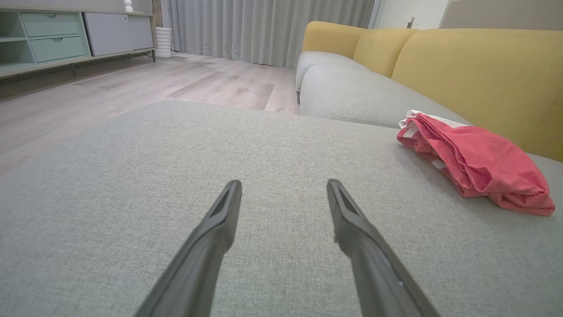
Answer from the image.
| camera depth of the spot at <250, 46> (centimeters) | 349.8 |
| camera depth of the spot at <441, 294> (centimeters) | 16.2 |
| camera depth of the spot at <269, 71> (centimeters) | 307.7 |
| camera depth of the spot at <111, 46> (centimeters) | 195.2 |
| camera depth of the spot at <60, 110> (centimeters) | 121.5 |
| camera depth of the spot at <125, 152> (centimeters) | 27.4 |
